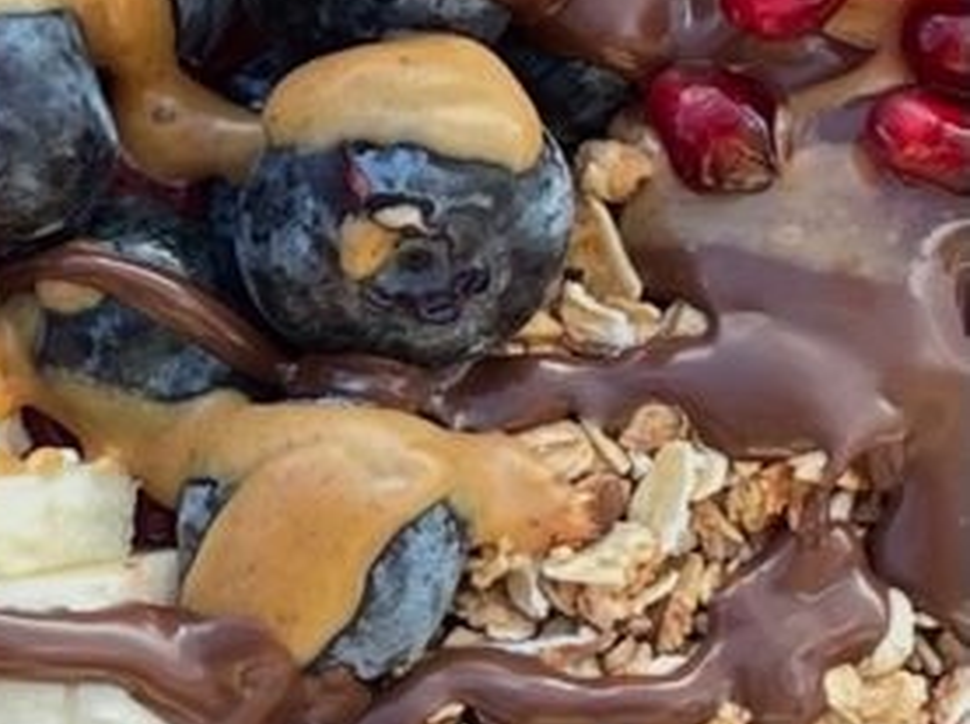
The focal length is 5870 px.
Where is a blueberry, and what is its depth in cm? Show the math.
Pixel: (425, 264)
Endpoints: (229, 246), (565, 246)
Span in pixels = 565 - 229 = 336 px
True span ≈ 2.2 cm
Distance = focal length × true span / span in pixels = 5870 × 2.2 / 336 = 38.4 cm
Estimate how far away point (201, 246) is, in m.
0.396
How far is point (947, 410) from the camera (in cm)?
39.4
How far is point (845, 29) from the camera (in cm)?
39.5
